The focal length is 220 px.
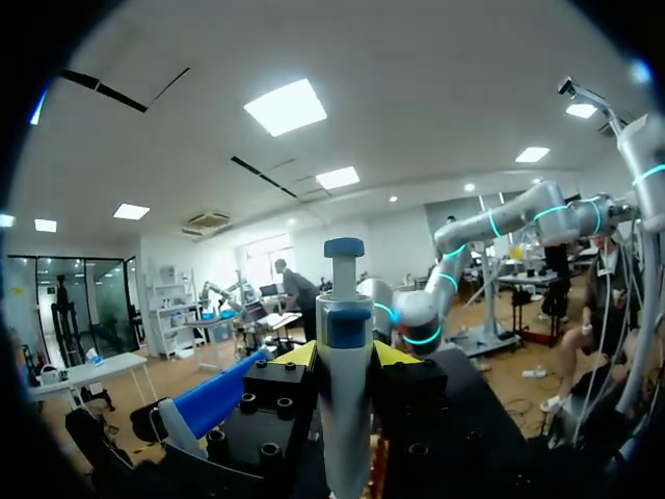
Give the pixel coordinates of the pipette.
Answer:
[347, 395]

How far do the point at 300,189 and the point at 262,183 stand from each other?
756mm

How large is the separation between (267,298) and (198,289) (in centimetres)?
195.9

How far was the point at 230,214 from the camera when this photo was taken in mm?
3849

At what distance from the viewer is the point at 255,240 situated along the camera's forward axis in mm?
5890

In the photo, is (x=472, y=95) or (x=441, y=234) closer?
(x=441, y=234)

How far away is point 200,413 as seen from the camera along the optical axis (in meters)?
0.22

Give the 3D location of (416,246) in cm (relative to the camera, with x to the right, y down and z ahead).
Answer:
(181.0, -32.9, 526.4)

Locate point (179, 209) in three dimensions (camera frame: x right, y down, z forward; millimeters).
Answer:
(-2724, -845, 2860)

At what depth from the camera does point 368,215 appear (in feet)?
18.05

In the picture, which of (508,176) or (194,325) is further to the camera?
(508,176)

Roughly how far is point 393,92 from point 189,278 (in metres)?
5.22

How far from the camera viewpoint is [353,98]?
5.297ft

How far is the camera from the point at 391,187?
3.90 metres

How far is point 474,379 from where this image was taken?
0.54m

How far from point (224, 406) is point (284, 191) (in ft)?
11.70

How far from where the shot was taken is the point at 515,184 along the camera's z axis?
415.0 centimetres

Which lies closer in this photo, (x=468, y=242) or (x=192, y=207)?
(x=468, y=242)
